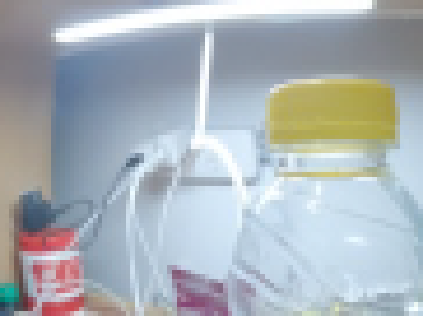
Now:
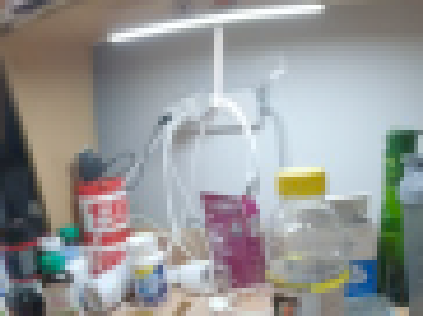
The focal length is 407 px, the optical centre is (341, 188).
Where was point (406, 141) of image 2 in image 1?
out of view
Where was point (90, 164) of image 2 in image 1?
[36, 210]
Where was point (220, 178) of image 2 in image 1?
[199, 248]
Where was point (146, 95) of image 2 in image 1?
[116, 129]
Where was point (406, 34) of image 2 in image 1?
out of view
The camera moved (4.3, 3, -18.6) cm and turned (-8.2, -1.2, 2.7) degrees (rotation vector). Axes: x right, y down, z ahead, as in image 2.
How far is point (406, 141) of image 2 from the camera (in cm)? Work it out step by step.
Same point in image 1: out of view, so can't triangulate
Depth ≈ 55.6 cm
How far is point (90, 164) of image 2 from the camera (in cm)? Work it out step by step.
Same point in image 1: (36, 210)
Lens distortion: too large to triangulate
Depth ≈ 63.9 cm
